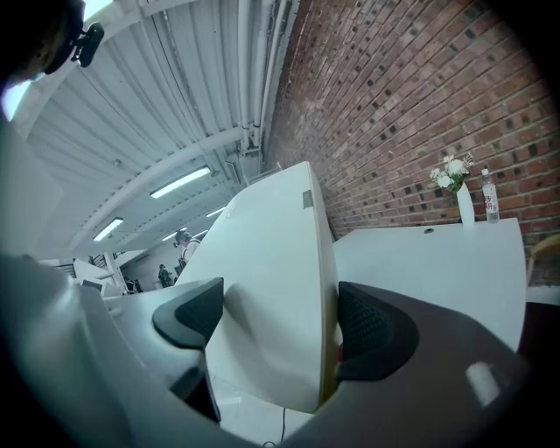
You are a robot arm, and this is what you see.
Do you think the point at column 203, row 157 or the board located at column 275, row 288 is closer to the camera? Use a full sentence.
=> Comparing how far the point at column 203, row 157 and the board located at column 275, row 288 are from the camera, the nearer is the board located at column 275, row 288.
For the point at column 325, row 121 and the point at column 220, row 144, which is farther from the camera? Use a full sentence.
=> As for the point at column 325, row 121 and the point at column 220, row 144, the farther away is the point at column 220, row 144.
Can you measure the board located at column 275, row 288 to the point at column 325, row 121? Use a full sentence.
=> The distance from the board located at column 275, row 288 to the point at column 325, row 121 is 127 centimeters.
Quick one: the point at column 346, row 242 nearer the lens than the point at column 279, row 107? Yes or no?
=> yes
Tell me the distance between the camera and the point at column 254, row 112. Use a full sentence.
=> The camera is separated from the point at column 254, row 112 by 144 centimeters.
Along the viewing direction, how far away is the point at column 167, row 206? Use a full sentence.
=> The depth at the point at column 167, row 206 is 324 centimeters.
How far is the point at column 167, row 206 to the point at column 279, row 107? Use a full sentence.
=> The vector from the point at column 167, row 206 to the point at column 279, row 107 has a length of 396 centimeters.
